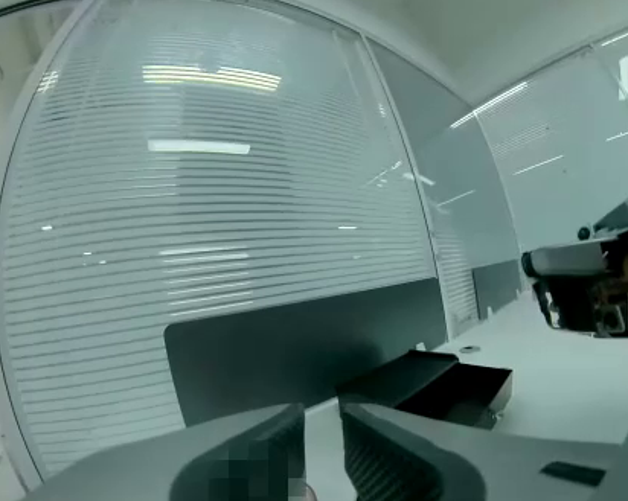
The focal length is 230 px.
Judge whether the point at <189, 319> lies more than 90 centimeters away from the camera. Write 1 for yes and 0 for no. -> 0
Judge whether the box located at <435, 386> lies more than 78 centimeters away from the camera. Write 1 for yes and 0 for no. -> 0
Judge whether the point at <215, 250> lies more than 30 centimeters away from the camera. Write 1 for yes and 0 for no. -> 1
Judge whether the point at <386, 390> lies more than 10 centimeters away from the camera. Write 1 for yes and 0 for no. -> 1
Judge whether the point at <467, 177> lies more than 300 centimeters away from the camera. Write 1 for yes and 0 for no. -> 0
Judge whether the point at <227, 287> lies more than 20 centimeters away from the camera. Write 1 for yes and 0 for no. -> 1
